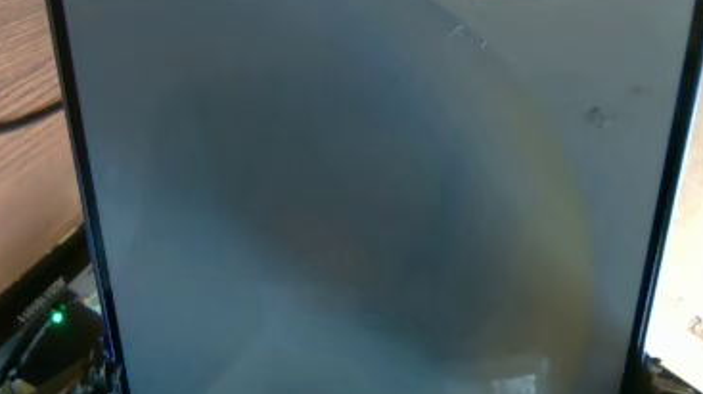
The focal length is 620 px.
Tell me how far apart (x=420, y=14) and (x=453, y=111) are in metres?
0.01

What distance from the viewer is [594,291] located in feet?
0.27

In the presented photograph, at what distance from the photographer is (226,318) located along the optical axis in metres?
0.09

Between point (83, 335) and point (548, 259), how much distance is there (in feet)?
1.39

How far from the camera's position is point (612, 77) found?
0.07 meters

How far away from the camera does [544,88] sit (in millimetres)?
72

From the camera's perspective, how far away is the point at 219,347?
0.296 ft

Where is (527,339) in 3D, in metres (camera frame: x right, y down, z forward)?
(0.024, 0.020, 0.085)

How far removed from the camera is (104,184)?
8.2cm

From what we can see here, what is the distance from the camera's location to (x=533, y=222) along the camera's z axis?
3.09 inches

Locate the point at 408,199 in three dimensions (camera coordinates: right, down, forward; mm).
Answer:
(7, 0, 79)

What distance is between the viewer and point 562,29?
0.226 feet

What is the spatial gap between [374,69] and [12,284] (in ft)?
1.42

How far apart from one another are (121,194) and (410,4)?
4.4cm

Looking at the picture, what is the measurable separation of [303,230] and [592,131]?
38mm

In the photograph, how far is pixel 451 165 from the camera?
3.02 inches

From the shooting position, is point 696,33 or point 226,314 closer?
point 696,33

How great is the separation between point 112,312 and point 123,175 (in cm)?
2.1

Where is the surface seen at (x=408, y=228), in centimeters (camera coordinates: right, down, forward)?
(0.8, 0.4, 8.1)
